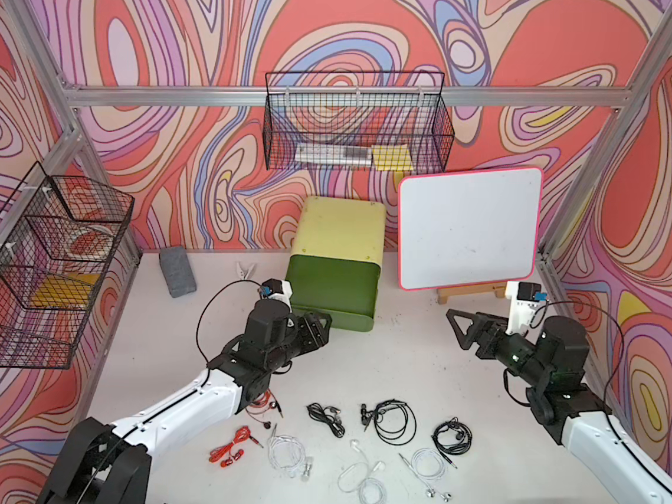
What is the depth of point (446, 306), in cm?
110.3
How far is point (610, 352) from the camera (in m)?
1.010
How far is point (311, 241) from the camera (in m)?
0.945
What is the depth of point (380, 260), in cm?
90.7
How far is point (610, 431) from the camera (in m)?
0.548
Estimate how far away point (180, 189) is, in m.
1.108
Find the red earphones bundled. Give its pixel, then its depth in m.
(243, 433), 0.884 m
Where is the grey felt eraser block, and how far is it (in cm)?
(174, 261), 116.6 cm
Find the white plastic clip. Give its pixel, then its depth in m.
(243, 275), 1.144 m
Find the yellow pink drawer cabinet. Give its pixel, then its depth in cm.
(331, 226), 97.3 cm
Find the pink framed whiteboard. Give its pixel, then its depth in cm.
(464, 228), 102.7 cm
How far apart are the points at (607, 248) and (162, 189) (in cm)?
108.9
